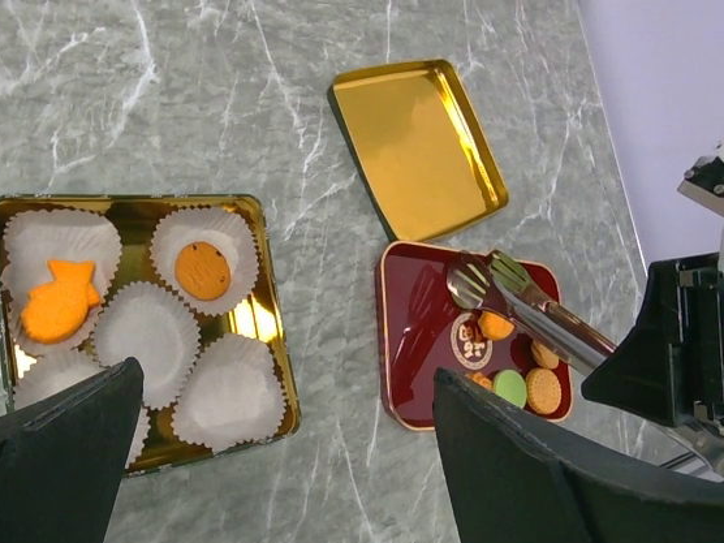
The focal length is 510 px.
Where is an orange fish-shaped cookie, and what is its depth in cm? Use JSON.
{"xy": [60, 301], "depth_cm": 31.5}
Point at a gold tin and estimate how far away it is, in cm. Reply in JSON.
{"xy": [124, 202], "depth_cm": 33.1}
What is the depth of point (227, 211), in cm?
37.1
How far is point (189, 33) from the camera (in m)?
0.419
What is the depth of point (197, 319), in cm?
35.1
